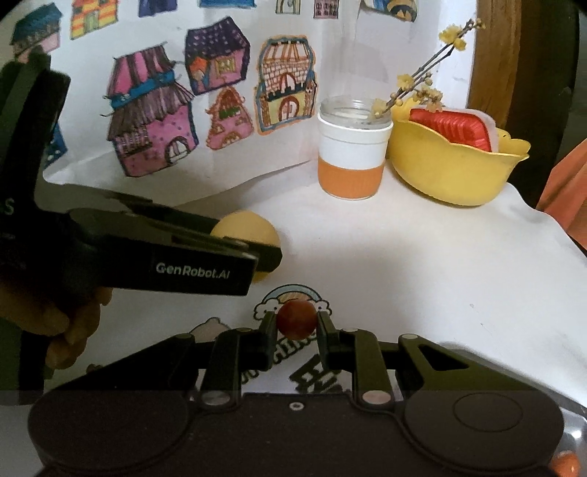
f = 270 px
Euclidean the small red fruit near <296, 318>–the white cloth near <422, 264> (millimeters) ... 163
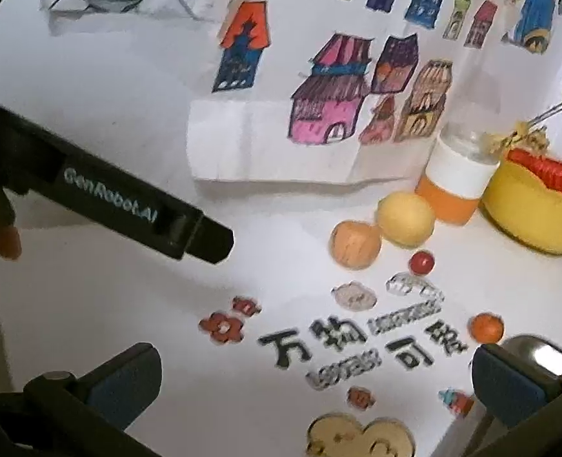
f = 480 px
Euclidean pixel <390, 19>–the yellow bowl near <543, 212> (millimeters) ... 302
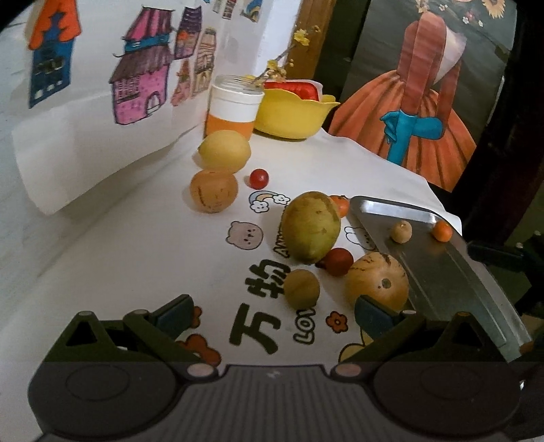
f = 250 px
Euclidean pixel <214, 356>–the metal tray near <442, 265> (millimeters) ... 289
